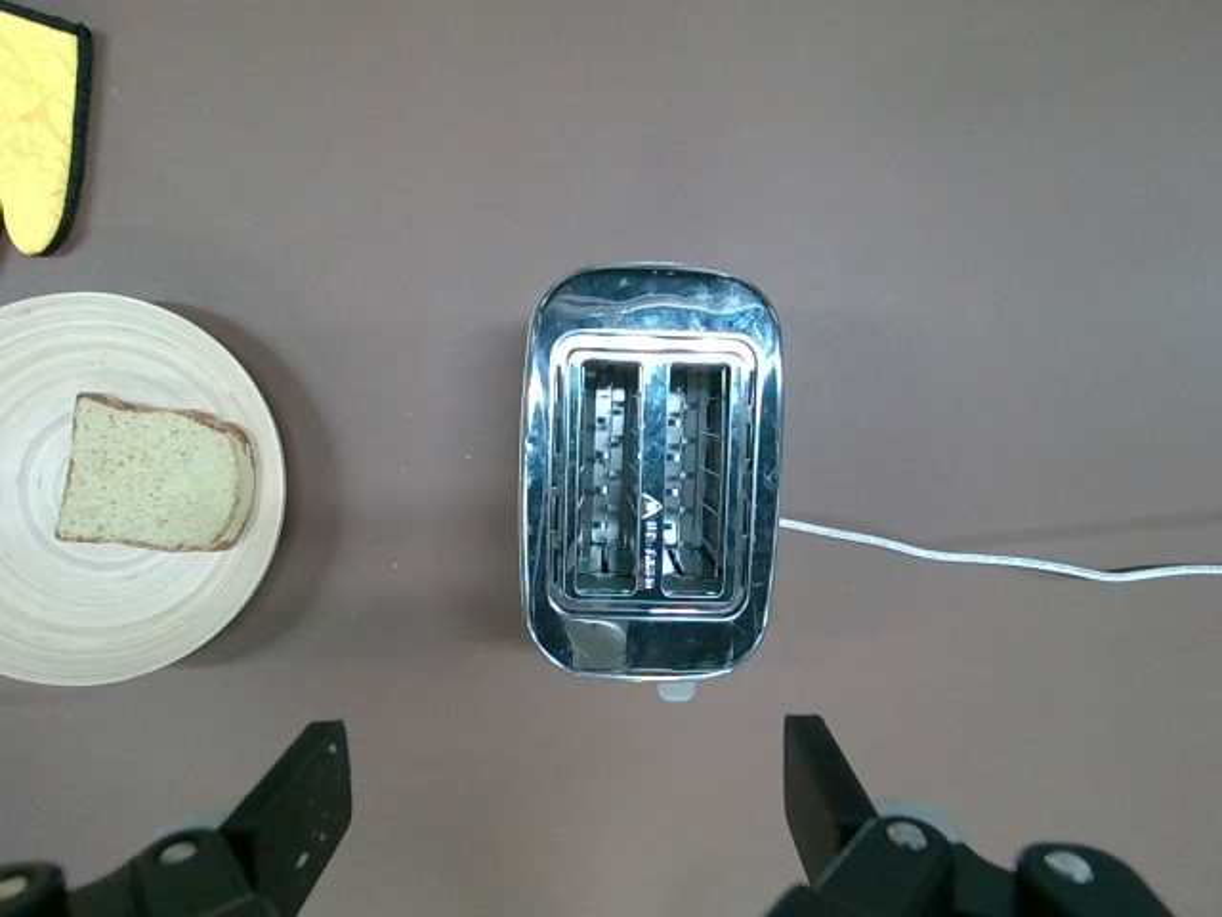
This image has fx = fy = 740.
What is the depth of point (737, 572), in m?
0.451
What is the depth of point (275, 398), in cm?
61.1
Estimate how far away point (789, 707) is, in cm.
63.7
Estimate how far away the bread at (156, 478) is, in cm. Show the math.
Actual size ≈ 14.8 cm
Opposite edges: (72, 466), (253, 493)
Apparent size = √((253 − 72)² + (493 − 466)²) = 183 px
Depth = focal length × actual size ÷ apparent size = 740 × 14.8 ÷ 183 = 59.8 cm
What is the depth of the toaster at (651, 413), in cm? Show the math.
Actual size ≈ 24.7 cm
Opposite edges: (642, 678), (657, 264)
Apparent size = √((657 − 642)² + (678 − 264)²) = 414 px
Depth = focal length × actual size ÷ apparent size = 740 × 24.7 ÷ 414 = 44.1 cm
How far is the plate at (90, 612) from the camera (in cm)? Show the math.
Actual size ≈ 29.5 cm
Opposite edges: (142, 302), (142, 673)
Apparent size = 673 − 302 = 371 px
Depth = focal length × actual size ÷ apparent size = 740 × 29.5 ÷ 371 = 58.8 cm
